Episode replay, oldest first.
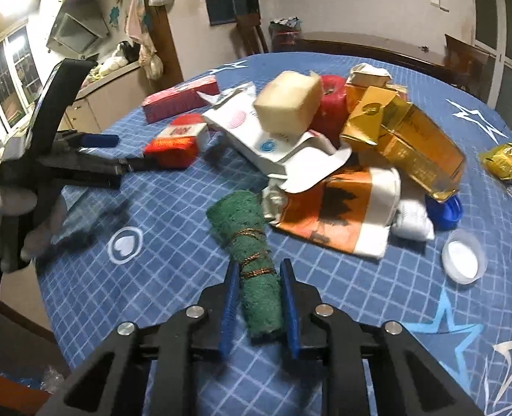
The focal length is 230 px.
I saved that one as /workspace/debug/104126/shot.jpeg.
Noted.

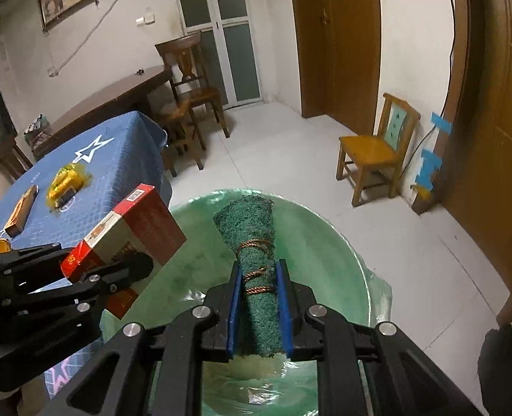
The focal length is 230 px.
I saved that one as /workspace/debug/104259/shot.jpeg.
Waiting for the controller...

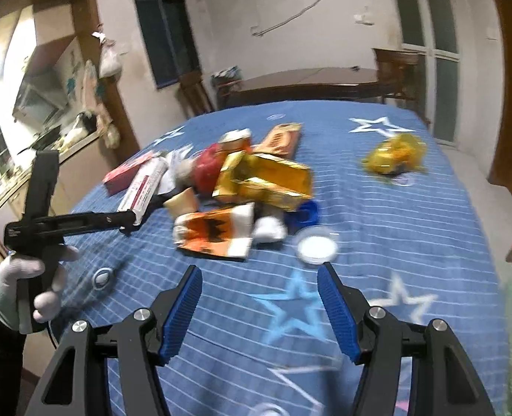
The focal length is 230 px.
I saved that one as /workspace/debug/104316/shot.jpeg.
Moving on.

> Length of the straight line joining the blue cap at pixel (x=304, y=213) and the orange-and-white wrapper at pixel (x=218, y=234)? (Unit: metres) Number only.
0.092
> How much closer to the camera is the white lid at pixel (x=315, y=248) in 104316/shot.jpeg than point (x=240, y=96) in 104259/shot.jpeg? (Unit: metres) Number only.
2.024
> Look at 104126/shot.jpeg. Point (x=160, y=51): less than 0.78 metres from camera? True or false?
false
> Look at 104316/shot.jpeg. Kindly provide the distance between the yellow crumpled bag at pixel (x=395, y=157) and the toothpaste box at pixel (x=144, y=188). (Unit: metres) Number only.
0.357
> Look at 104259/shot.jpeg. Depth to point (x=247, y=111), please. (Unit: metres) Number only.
2.167
